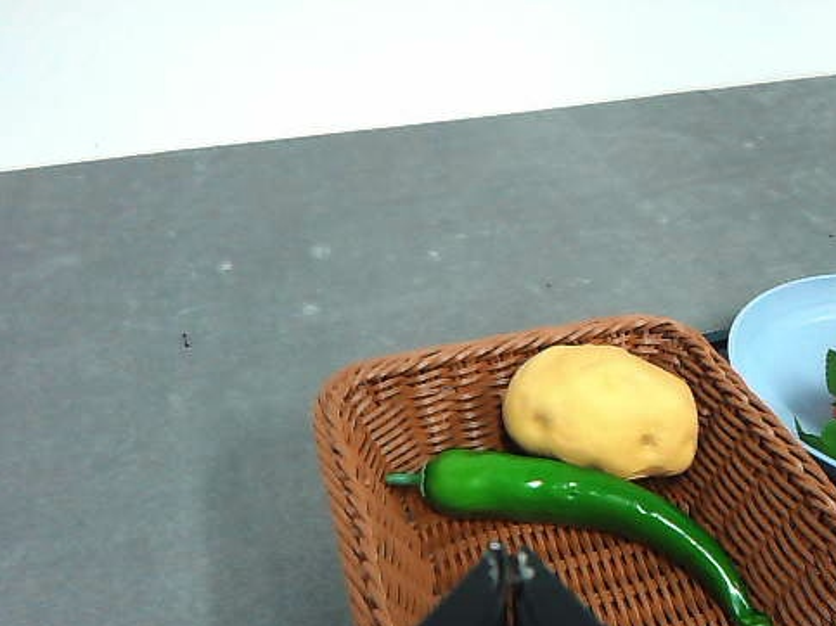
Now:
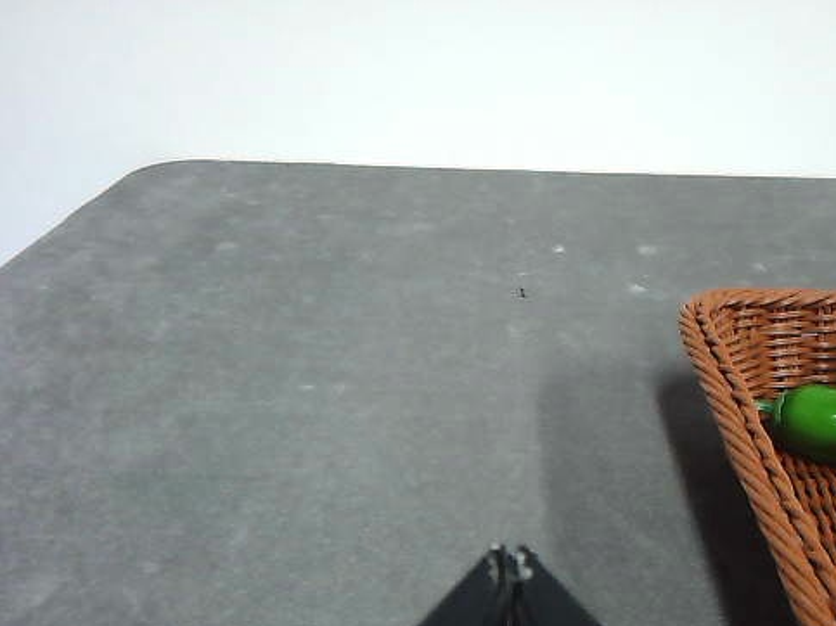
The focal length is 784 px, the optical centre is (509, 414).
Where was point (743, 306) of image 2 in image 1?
[380, 379]
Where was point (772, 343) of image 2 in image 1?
[418, 404]
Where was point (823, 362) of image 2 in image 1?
[468, 412]
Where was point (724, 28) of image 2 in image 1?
out of view
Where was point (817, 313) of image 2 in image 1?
[452, 370]
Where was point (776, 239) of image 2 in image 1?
[450, 212]
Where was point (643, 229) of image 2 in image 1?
[316, 220]
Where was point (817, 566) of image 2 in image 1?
out of view
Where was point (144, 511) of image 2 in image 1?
out of view
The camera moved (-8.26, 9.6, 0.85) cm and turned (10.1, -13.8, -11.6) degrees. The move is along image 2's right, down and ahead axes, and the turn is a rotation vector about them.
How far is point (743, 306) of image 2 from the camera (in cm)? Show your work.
Same point in image 1: (380, 379)
Lens distortion: small
With the camera's turn undone = (380, 379) rotated by (-10.1, 13.8, 11.6) degrees = (565, 511)
Parallax in y = 511 - 306 = 205 px
Pixels from centre = 511 - 414 = 97 px
Depth = (focal length * move down - pixels from centre * move ahead) / parallax = (784 * 9.6 - 97 * 0.85) / 205 = (7526.4 - 82.45) / 205 = 7443.95 / 205 = 36.3 cm
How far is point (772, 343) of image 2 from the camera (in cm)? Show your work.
Same point in image 1: (418, 404)
Lens distortion: small
With the camera's turn undone = (418, 404) rotated by (-10.1, 13.8, 11.6) degrees = (597, 544)
Parallax in y = 544 - 343 = 201 px
Pixels from centre = 544 - 414 = 130 px
Depth = (focal length * move down - pixels from centre * move ahead) / parallax = (784 * 9.6 - 130 * 0.85) / 201 = (7526.4 - 110.5) / 201 = 7415.9 / 201 = 36.9 cm
